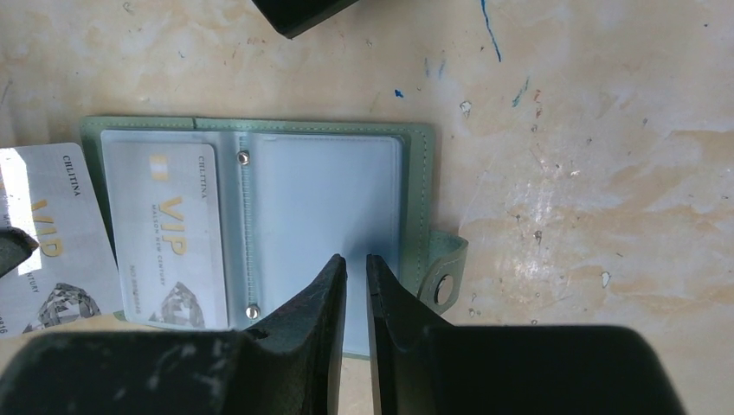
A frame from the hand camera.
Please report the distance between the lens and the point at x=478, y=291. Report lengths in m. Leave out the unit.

0.155

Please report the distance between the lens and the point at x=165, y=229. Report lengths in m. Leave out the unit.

0.168

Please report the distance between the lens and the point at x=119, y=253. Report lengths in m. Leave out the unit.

0.177

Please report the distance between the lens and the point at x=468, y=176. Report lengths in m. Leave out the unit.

0.145

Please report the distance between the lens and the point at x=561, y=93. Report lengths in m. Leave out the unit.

0.132

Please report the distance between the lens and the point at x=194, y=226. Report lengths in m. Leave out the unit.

0.165

